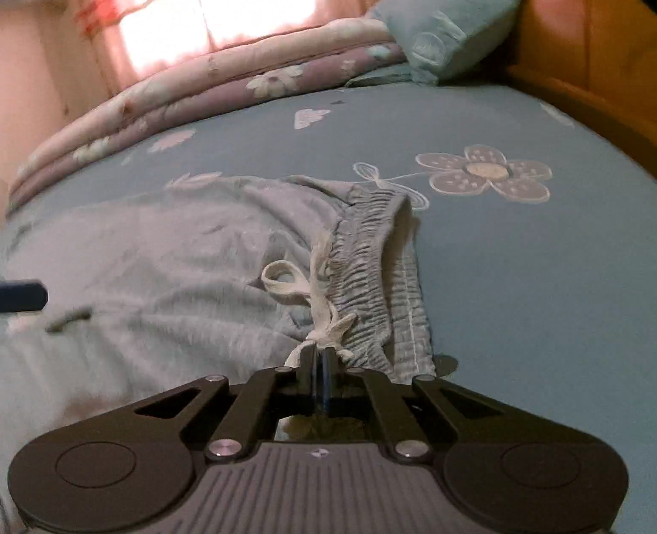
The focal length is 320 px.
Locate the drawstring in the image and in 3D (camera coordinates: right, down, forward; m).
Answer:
[318,301], at (-0.006, 0.019, 0.172)

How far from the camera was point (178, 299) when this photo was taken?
0.206 meters

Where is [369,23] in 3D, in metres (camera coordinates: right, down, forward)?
(0.120, -0.701, 0.703)

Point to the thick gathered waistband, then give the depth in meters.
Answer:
(373, 263), 0.184 meters

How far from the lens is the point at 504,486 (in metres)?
0.040

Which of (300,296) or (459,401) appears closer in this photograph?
(459,401)

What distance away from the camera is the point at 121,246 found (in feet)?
1.015

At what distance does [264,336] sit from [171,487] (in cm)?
12.4

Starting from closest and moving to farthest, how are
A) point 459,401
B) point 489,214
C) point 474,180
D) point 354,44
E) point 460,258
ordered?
1. point 459,401
2. point 460,258
3. point 489,214
4. point 474,180
5. point 354,44

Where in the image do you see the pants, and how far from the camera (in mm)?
(169,263), 251 mm

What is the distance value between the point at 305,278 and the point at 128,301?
0.152 meters

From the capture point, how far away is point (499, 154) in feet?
1.073

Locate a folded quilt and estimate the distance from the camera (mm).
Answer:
[194,80], 757 mm

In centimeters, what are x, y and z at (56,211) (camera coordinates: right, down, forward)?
(-65.3, -14.4, 54.4)

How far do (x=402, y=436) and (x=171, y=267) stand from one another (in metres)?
0.241

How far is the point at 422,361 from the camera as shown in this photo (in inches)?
5.85

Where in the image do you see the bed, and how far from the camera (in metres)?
(522,288), 0.178 metres

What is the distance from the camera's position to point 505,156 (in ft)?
1.062

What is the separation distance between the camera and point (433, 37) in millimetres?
571

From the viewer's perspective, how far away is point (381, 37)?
2.323 feet

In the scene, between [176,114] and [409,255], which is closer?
[409,255]

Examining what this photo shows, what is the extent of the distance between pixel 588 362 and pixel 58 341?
1.342 feet
